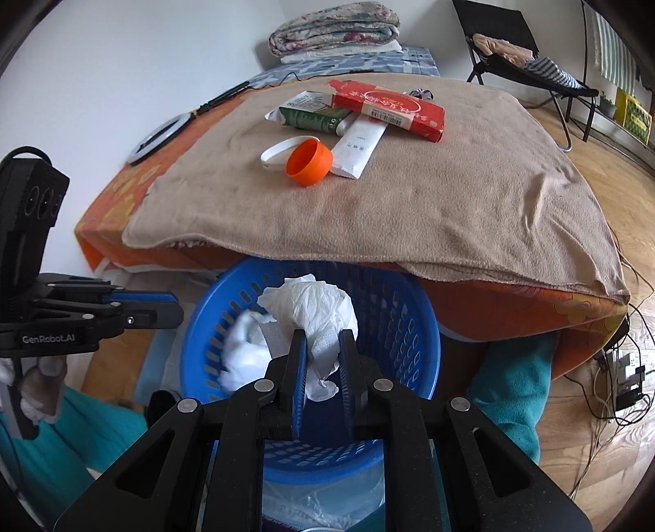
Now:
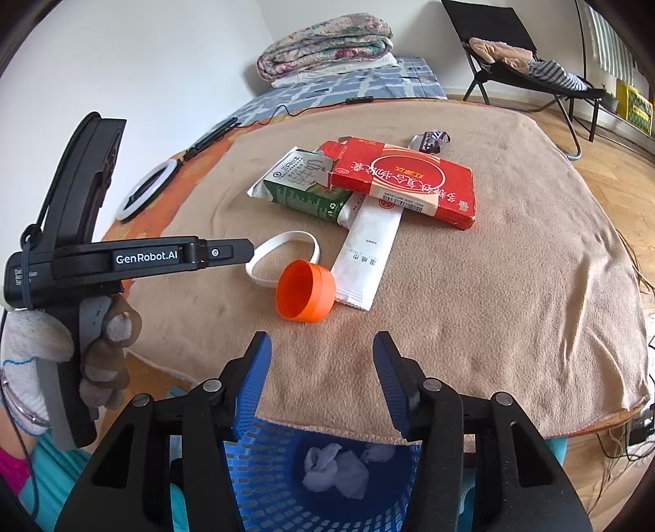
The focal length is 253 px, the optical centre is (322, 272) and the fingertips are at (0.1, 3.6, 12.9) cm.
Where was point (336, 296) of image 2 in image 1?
[333, 165]
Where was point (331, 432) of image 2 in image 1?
[324, 258]
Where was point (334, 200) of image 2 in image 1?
[335, 117]
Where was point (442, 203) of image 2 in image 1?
[416, 119]
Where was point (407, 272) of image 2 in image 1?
[387, 158]
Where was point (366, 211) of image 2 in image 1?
[358, 123]
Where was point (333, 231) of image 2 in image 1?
[332, 139]
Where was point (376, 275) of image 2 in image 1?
[364, 157]
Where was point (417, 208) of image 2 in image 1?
[397, 122]
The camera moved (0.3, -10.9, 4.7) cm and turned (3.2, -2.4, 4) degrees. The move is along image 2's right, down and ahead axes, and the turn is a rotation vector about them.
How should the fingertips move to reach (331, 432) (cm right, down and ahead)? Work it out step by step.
Same point in image 1: (324, 258)
Lens distortion: too large to triangulate
Depth ≈ 14.5 cm
Right of the camera ≈ 0.6 cm
Down from the camera ≈ 10.8 cm
Offset = (right, down, depth) - fingertips = (0.6, 10.8, 14.5) - (0.1, 3.6, 12.9) = (0.5, 7.2, 1.6) cm
Between the fingers? no
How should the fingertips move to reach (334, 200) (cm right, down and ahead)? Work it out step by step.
Same point in image 1: (335, 117)
Lens distortion: too large to triangulate
Depth ≈ 23.2 cm
Right of the camera ≈ 1.2 cm
Down from the camera ≈ -6.8 cm
Offset = (right, down, depth) - fingertips = (1.2, -6.8, 23.2) - (0.1, 3.6, 12.9) = (1.1, -10.4, 10.3) cm
Between the fingers? no
